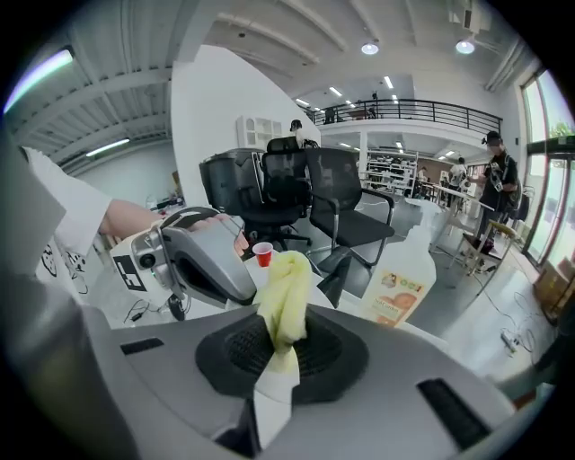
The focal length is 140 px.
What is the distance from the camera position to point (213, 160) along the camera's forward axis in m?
1.196

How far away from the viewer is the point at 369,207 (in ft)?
9.215

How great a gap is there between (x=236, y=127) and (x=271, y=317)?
300.4cm

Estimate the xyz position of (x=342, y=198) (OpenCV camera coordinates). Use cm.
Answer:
(44.3, -29.4, 102.8)

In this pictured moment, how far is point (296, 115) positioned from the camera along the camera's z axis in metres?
2.820

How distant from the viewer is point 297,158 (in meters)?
1.252

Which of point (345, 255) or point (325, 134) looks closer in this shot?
point (345, 255)

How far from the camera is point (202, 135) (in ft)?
5.538

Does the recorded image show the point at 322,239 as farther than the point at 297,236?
Yes

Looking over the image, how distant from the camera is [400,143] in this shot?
11.156 feet

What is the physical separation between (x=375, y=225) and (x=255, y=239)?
1.170 metres

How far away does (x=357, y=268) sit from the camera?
3.791 feet

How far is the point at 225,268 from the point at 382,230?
3.249ft

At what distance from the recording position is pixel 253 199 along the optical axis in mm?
1342

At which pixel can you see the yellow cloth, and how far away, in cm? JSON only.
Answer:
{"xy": [285, 302], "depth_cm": 8.7}

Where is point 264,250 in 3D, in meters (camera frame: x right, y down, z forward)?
(-0.085, 0.058, 0.491)

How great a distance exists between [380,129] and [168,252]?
5.903 metres

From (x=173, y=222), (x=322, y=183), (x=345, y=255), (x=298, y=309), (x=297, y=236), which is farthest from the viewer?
(x=297, y=236)
